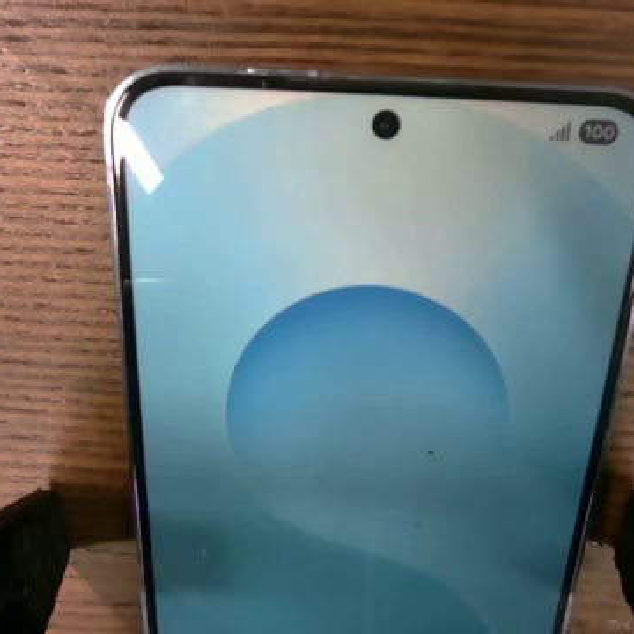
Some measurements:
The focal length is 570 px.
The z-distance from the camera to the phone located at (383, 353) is 8 centimetres.
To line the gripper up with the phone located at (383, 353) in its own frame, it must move 3 centimetres up.
